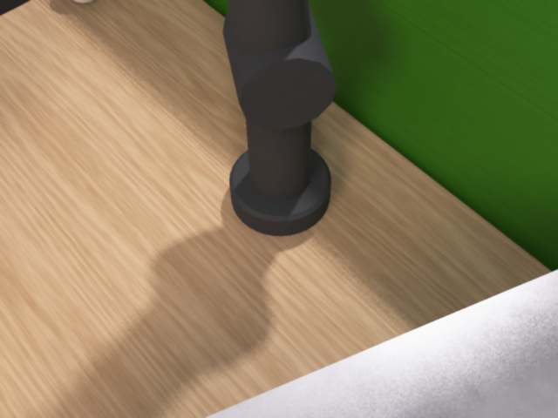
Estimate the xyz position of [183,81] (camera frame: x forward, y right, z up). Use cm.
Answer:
(87.5, -11.6, 15.5)

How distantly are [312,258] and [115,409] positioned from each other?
0.238 m

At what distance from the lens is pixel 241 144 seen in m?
0.816

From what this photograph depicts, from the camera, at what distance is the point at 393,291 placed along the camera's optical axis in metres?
0.705

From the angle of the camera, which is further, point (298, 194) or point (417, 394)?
point (298, 194)

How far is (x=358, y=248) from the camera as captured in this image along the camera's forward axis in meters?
0.734

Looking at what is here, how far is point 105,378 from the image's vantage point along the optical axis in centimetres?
65.8

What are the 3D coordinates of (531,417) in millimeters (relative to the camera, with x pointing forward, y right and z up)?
(428, 150, -124)

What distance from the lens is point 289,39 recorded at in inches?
21.86

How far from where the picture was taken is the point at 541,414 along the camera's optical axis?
1.408ft

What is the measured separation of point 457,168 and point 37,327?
45.1 centimetres

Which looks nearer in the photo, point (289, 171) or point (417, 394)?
point (417, 394)

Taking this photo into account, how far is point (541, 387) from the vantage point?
1.438 feet

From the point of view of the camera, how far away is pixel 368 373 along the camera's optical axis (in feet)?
1.461

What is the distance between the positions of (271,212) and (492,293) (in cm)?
23.1

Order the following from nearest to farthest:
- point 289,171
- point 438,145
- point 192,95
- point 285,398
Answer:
point 285,398
point 289,171
point 438,145
point 192,95

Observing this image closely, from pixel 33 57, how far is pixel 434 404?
69.1 centimetres

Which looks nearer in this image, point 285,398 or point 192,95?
point 285,398

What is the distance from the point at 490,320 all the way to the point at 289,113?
24.2 centimetres

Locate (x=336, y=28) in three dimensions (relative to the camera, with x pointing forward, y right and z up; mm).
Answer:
(777, 63, 196)

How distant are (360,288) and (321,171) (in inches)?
5.07

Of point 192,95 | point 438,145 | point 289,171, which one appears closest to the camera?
point 289,171

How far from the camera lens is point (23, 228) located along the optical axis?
754 millimetres
